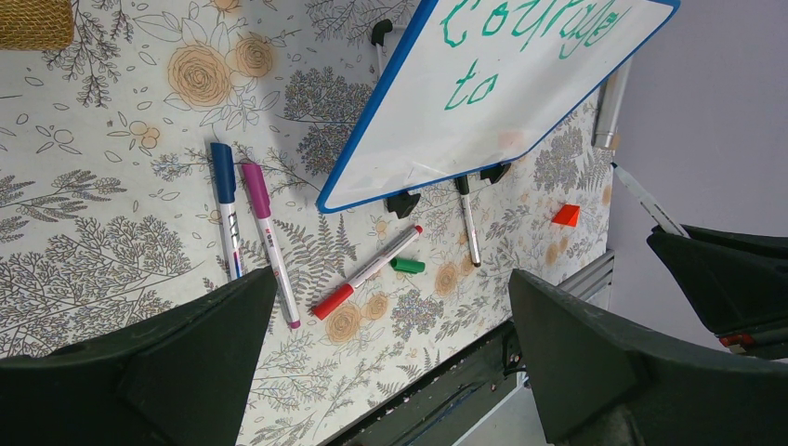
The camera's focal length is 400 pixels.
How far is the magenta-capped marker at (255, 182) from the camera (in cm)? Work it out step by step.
Real span ≈ 4.0 cm
Endpoints: (250, 164), (265, 217)
Apparent span = √((265 - 250)² + (217 - 164)²) = 55 px
Distance = focal length · real span / apparent span = 400 · 4.0 / 55 = 29.1 cm
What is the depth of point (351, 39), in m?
0.331
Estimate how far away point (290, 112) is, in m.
0.307
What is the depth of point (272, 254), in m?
0.308
